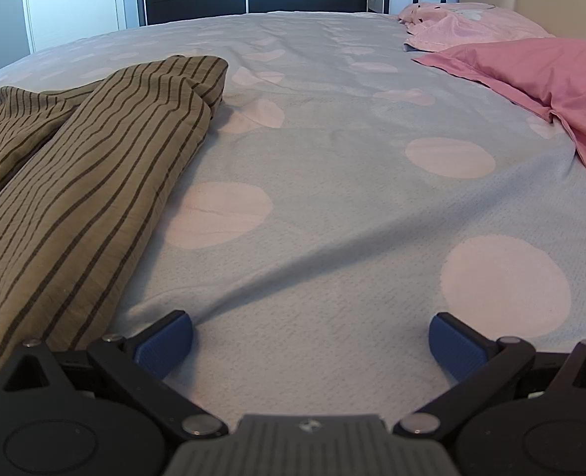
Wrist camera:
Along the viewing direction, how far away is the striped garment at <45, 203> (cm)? 15.5 centimeters.
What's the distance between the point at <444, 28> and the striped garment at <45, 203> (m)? 0.773 meters.
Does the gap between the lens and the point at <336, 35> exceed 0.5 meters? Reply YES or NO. YES.
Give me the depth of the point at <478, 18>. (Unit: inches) 28.4 inches.
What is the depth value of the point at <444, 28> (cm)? 63.8 centimeters.
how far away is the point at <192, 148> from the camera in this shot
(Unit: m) 0.252 meters.
